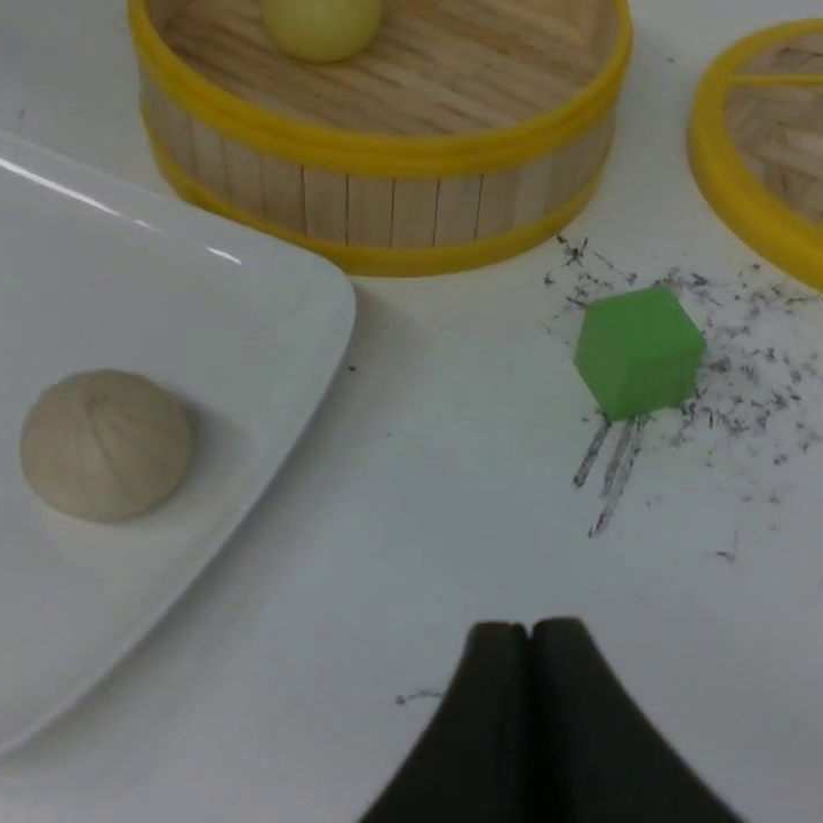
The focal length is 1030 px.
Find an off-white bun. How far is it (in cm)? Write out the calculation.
Position in the image: (108, 449)
Edges: (107, 369), (107, 521)
Size in pixels = 521 - 369 = 152 px
Actual size ≈ 5.0 cm
Distance = focal length · actual size / size in pixels = 1030 · 5.0 / 152 = 33.9 cm
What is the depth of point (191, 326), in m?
0.406
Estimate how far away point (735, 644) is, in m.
0.347
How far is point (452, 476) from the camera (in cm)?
37.9
